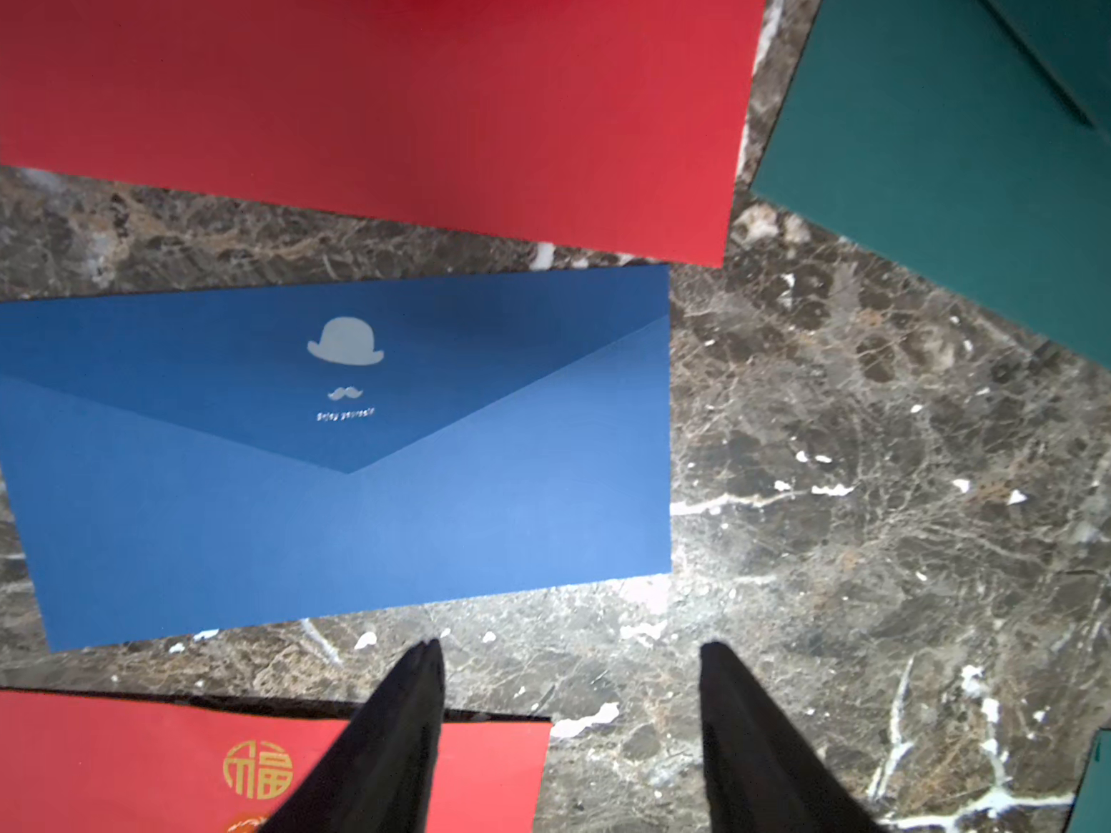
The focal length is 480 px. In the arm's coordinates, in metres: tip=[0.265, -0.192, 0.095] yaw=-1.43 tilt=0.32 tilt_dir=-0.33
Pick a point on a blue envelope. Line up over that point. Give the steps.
Blue envelope: pixel (311, 450)
Where the gripper would land: (525, 496)
Error right in the image ≈ -0.070 m
Error up in the image ≈ 0.021 m
Image right, in the arm's axes = (cos(yaw), sin(yaw)) = (cos(-1.43), sin(-1.43)) = (0.140, -0.990)
Image up, in the arm's axes = (-sin(yaw), cos(yaw)) = (0.990, 0.140)
Move = error right × image right + error up × image up = -0.070 × (0.140, -0.990) + 0.021 × (0.990, 0.140) = (0.011, 0.072) m
Target = tip + move = (0.265, -0.192) + (0.011, 0.072) = (0.276, -0.120) m
Distance to move = √(0.011² + 0.072²) = 0.073 m
Lined up to begin with (within 0.02 m)? 0.073 ≥ 0.02, so no
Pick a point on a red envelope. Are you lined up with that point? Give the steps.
Red envelope: pixel (535, 107)
Where the gripper would land: (525, 496)
Error right in the image ≈ 0.005 m
Error up in the image ≈ 0.122 m
Image right, in the arm's axes = (cos(yaw), sin(yaw)) = (cos(-1.43), sin(-1.43)) = (0.140, -0.990)
Image up, in the arm's axes = (-sin(yaw), cos(yaw)) = (0.990, 0.140)
Move = error right × image right + error up × image up = 0.005 × (0.140, -0.990) + 0.122 × (0.990, 0.140) = (0.121, 0.012) m
Target = tip + move = (0.265, -0.192) + (0.121, 0.012) = (0.386, -0.180) m
Distance to move = √(0.121² + 0.012²) = 0.122 m
Lined up (within 0.02 m)? 0.122 ≥ 0.02, so no
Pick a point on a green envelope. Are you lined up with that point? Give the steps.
Green envelope: pixel (1016, 134)
Where the gripper would land: (525, 496)
Error right in the image ≈ 0.181 m
Error up in the image ≈ 0.120 m
Image right, in the arm's axes = (cos(yaw), sin(yaw)) = (cos(-1.43), sin(-1.43)) = (0.140, -0.990)
Image up, in the arm's axes = (-sin(yaw), cos(yaw)) = (0.990, 0.140)
Move = error right × image right + error up × image up = 0.181 × (0.140, -0.990) + 0.120 × (0.990, 0.140) = (0.144, -0.162) m
Target = tip + move = (0.265, -0.192) + (0.144, -0.162) = (0.409, -0.354) m
Distance to move = √(0.144² + (-0.162)²) = 0.217 m
Lined up (within 0.02 m)? 0.217 ≥ 0.02, so no
